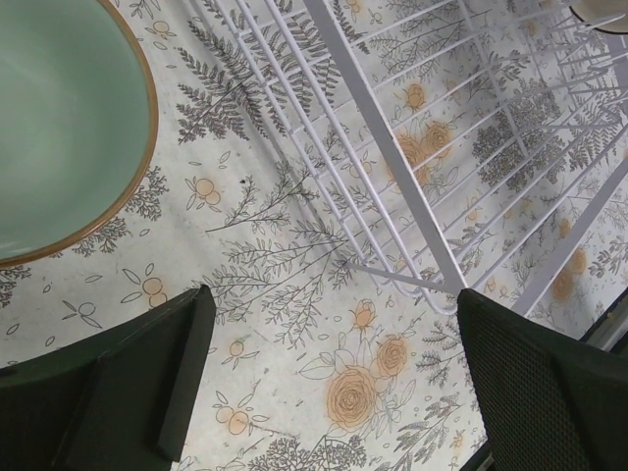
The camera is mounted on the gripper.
Which is nearer in depth, point [340, 167] or the mint green bowl at [9, 128]?
The mint green bowl at [9, 128]
Which of point [260, 212] and point [551, 358] is at the front, depth-wise?
Point [551, 358]
Am I right that point [590, 321] is closer to the camera than point [347, 256], or not? Reply YES or NO.
NO
Who's closer to the camera, point [299, 357] or point [503, 401]?
Point [503, 401]
